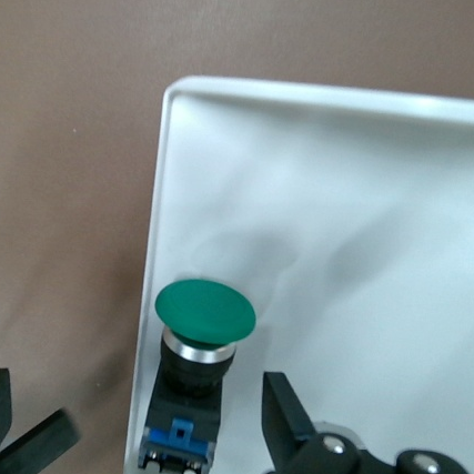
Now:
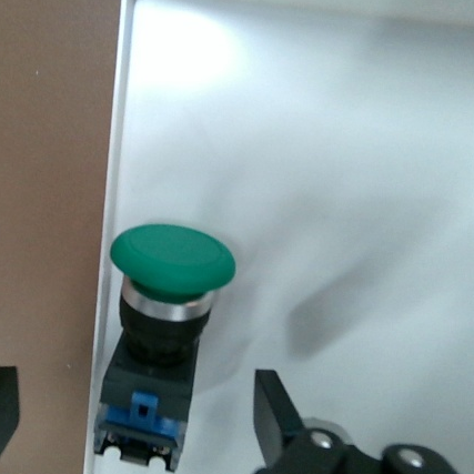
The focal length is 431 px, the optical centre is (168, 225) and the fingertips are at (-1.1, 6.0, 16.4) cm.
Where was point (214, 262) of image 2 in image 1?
[239, 318]
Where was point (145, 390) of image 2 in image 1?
[183, 417]
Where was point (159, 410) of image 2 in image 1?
[193, 433]
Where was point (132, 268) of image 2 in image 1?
[172, 321]
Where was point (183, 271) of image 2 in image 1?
[214, 325]
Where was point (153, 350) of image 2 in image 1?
[189, 384]
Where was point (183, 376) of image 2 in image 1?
[213, 405]
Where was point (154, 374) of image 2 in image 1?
[190, 404]
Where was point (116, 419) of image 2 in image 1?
[157, 439]
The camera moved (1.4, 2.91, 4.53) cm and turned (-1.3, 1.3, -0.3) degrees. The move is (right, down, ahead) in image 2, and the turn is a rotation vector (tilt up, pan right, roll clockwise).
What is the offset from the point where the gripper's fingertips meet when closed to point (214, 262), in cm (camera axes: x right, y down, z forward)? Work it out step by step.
In image 1: (239, 318)
Lens distortion: small
Corrected for the turn = (239, 318) rotated by (1.3, -1.3, 0.3) degrees = (228, 308)
Shift in y = 308 - 262 = 46 px
Pixels from centre = 308 - 225 = 83 px
Depth = (focal length · move down - pixels from centre · move ahead) / shift = (431 · 2.91 - 83 · 4.53) / 46 = (1254.21 - 375.99) / 46 = 878.22 / 46 = 19.1 cm
Right of the camera = (x - centre x) · depth / focal length = (214 - 168) · 19.1 / 431 = 2.0 cm
Down from the camera = (y - centre y) · depth / focal length = (262 - 225) · 19.1 / 431 = 1.6 cm
Offset = (right, down, depth) - fingertips = (2.0, 1.6, 19.1) - (-1.1, 6.0, 16.4) = (3.1, -4.4, 2.7) cm
Would the fingertips close on that exact spot? no
